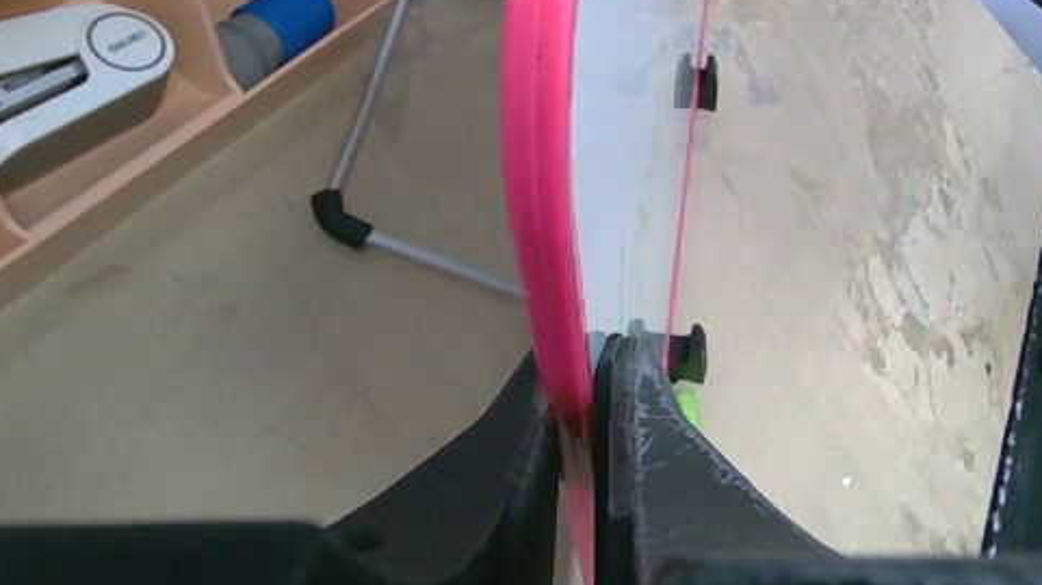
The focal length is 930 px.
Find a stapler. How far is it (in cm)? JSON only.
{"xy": [50, 76], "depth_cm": 25.7}
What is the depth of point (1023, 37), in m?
0.872
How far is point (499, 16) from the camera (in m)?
0.447
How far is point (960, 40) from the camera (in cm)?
77.5
